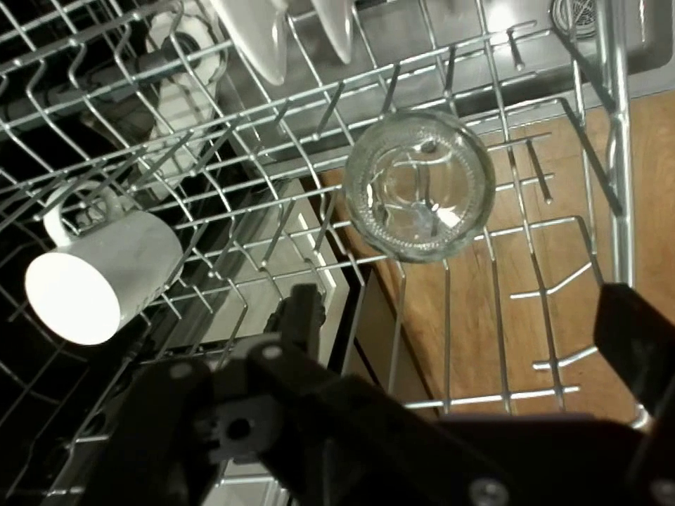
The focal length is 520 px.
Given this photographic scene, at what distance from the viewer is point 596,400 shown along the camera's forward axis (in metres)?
1.397

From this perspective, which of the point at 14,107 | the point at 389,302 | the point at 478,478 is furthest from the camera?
the point at 389,302

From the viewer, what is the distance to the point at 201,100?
433 mm

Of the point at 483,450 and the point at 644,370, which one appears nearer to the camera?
the point at 483,450

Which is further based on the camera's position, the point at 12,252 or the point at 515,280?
the point at 515,280

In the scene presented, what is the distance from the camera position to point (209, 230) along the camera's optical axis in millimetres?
528

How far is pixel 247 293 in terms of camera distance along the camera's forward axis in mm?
543

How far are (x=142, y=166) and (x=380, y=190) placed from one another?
293 millimetres

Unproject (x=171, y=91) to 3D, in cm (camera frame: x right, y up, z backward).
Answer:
(-13.7, 13.3, -43.4)

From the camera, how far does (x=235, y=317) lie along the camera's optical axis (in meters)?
0.536

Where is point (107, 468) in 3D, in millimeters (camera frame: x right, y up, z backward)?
(-37, -34, -84)

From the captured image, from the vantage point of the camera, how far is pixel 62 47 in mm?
388

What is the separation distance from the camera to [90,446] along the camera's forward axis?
18.32 inches

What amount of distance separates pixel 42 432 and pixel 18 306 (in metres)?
0.126

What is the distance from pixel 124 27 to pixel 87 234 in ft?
0.533

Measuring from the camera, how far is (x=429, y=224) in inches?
9.77
